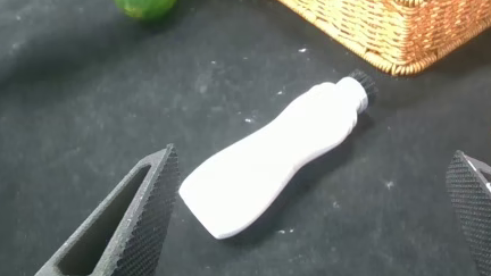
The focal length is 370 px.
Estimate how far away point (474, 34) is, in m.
0.308
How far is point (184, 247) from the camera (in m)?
0.231
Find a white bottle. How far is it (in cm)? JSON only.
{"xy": [235, 183], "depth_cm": 21.9}
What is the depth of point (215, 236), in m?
0.219
